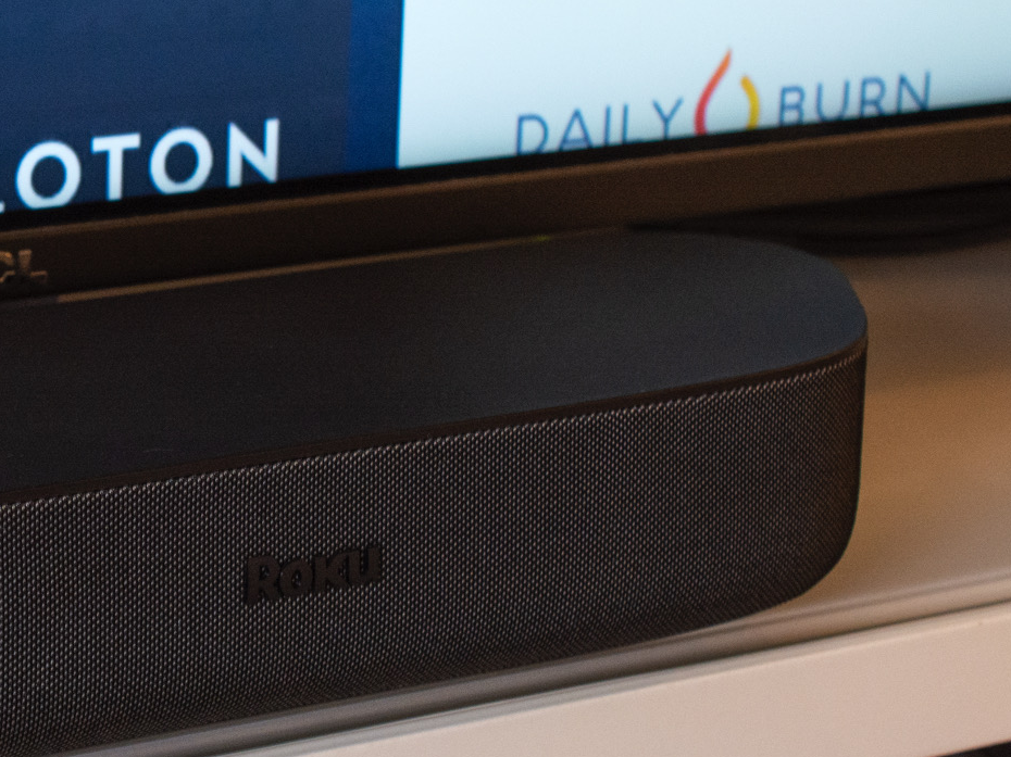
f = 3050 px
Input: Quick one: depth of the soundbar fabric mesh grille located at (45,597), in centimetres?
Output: I'd estimate 64.7 centimetres.
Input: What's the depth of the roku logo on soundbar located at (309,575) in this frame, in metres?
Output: Somewhere near 0.669 metres.
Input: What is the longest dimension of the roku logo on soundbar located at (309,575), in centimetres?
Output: Around 3.1 centimetres, longest side.
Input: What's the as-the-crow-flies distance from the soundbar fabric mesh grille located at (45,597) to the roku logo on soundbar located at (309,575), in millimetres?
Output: I'd say 62 millimetres.
